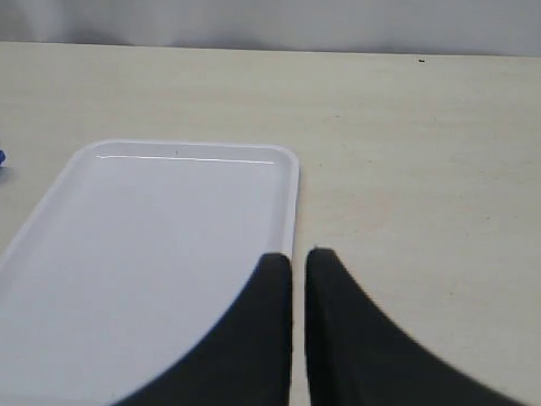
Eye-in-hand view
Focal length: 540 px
> What's the depth to the point at x=22, y=142? No need to be exact.
54 centimeters.
> Between the point at x=422, y=175 and the point at x=129, y=404, what's the distance? No need to be exact.
45 centimeters.
> What distance separates the point at x=101, y=44 from the camera? No need to be exact.
74 centimeters.
> Calculate the distance from the point at x=384, y=42 to the point at x=159, y=94. No need to be exact.
29 centimeters.
